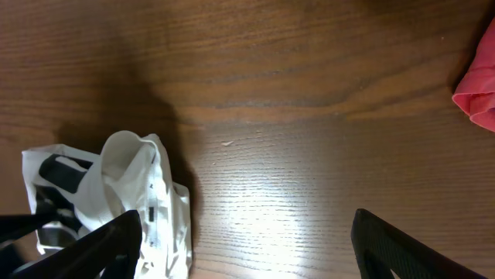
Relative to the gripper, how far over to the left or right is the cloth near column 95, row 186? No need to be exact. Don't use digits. thirteen centimetres to the left
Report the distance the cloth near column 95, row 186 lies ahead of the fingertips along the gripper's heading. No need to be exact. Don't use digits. eleven centimetres
